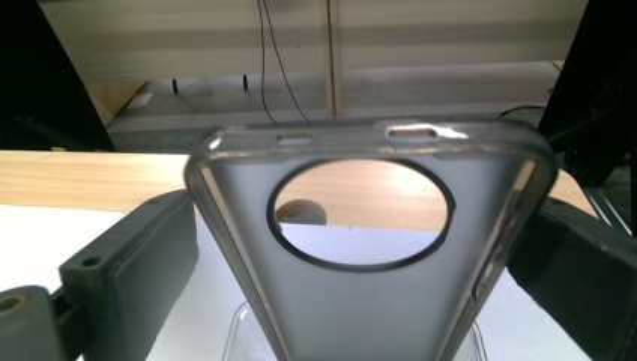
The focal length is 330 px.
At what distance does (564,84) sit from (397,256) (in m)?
1.014

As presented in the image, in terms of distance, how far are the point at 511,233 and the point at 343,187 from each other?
9.58 inches

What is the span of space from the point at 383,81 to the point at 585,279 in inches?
70.49

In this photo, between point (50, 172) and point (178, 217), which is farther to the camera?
point (50, 172)

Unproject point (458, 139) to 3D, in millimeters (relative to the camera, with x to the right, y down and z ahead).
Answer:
(28, -8, 65)

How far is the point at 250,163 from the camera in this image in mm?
62

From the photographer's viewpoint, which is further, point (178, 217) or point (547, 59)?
point (547, 59)

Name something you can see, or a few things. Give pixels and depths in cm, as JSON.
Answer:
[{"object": "translucent grey phone case", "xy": [367, 300], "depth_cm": 12.1}, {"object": "white table", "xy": [45, 226], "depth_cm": 28.3}]

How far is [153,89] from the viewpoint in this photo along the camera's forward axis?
6.354ft

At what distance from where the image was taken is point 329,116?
1.553m

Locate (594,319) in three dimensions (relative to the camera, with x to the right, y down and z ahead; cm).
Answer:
(5.8, 2.9, 6.8)

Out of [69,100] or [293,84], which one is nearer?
[69,100]

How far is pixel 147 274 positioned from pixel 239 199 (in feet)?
0.082

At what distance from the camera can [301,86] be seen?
1788 millimetres

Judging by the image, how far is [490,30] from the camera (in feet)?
3.915

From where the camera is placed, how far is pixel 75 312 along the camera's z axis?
57mm

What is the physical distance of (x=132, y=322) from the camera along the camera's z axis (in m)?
0.065

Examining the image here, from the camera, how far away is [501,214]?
6.9 cm
